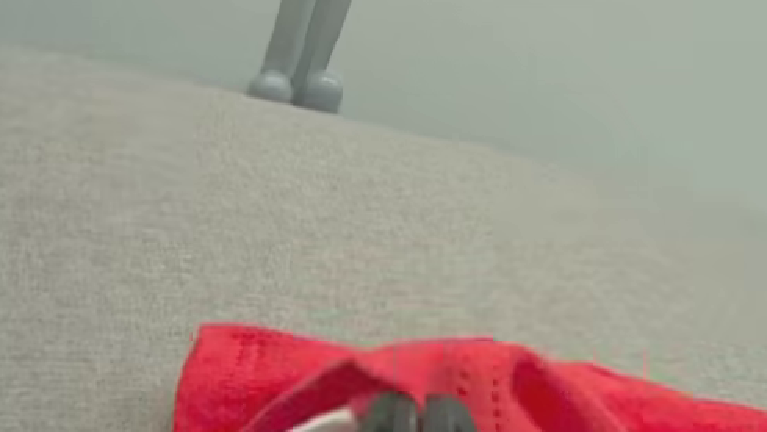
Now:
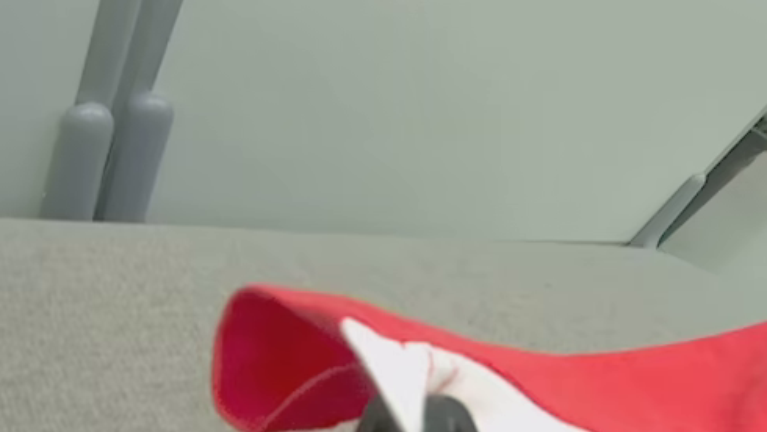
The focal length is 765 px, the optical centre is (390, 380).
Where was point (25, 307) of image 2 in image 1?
[206, 108]
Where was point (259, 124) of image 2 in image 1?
[417, 110]
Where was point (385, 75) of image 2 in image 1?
[536, 70]
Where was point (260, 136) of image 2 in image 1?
[417, 122]
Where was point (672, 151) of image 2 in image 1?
out of view
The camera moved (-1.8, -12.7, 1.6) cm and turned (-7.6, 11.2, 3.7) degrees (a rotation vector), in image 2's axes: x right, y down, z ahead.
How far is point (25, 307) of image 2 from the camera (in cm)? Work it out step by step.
In image 1: (206, 108)
Lens distortion: small
With the camera's turn undone = (206, 108) rotated by (7.6, -11.2, -3.7) degrees = (-3, -19)
Parallax in y = -19 - 307 = -326 px
Pixels from centre = -19 - 380 = -399 px
Depth = (focal length * move down - pixels from centre * move ahead) / parallax = (765 * (-12.7) - (-399) * 1.6) / (-326) = (-9715.5 - (-638.4)) / (-326) = -9077.1 / (-326) = 27.8 cm
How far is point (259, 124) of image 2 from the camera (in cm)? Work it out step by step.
In image 1: (417, 110)
Lens distortion: small
With the camera's turn undone = (417, 110) rotated by (7.6, -11.2, -3.7) degrees = (241, -12)
Parallax in y = -12 - 124 = -136 px
Pixels from centre = -12 - 380 = -392 px
Depth = (focal length * move down - pixels from centre * move ahead) / parallax = (765 * (-12.7) - (-392) * 1.6) / (-136) = (-9715.5 - (-627.2)) / (-136) = -9088.3 / (-136) = 66.8 cm
